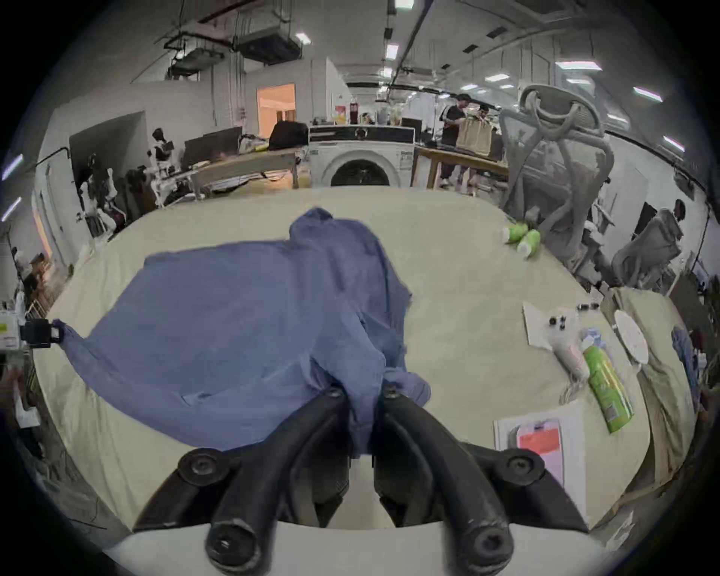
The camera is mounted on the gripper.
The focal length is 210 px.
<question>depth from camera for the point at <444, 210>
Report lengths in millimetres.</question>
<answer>Around 642 mm.</answer>
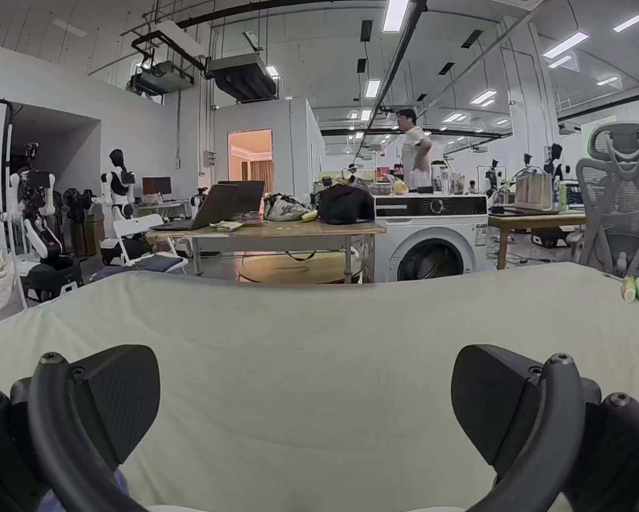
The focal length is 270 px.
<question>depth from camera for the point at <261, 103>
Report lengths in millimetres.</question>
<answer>Around 5476 mm.</answer>
